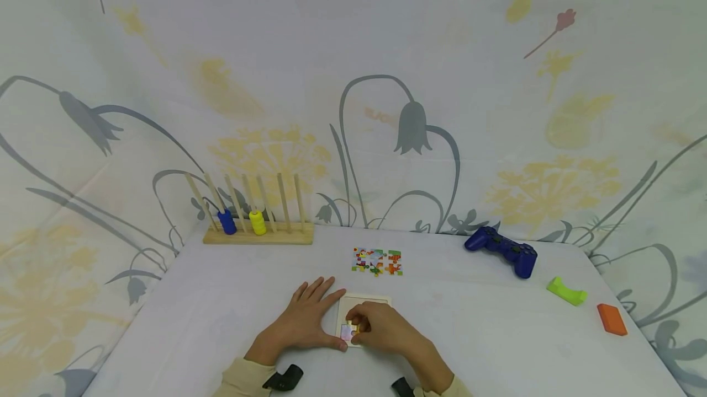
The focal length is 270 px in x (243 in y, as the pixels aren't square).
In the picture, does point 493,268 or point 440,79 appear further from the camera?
point 493,268

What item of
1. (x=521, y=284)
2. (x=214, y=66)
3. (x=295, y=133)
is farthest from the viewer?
(x=521, y=284)

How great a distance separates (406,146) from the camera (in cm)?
48.4

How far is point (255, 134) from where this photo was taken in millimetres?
481

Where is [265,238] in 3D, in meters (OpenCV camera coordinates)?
(-0.209, 0.108, 0.661)

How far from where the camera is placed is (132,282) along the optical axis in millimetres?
488

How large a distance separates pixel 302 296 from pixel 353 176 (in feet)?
0.96

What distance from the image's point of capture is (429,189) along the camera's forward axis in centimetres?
57.8

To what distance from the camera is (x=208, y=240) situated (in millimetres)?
648

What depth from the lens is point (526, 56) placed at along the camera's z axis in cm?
36.8

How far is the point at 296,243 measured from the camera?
66.7cm

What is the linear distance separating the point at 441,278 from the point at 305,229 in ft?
1.13

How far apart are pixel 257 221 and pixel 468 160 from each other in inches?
18.90

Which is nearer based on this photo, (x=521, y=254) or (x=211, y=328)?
(x=211, y=328)

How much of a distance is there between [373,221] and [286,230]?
22.1 cm

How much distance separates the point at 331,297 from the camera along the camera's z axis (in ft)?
1.79

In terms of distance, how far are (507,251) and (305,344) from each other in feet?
1.61

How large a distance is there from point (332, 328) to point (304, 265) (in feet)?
0.55

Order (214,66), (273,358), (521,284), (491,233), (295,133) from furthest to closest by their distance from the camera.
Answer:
(491,233)
(521,284)
(295,133)
(273,358)
(214,66)

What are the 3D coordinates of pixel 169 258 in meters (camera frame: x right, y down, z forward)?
(-0.402, 0.146, 0.592)

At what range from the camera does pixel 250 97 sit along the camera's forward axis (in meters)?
0.42

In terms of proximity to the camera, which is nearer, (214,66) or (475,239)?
(214,66)

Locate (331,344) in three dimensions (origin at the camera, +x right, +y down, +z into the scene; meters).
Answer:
(-0.035, 0.289, 0.478)
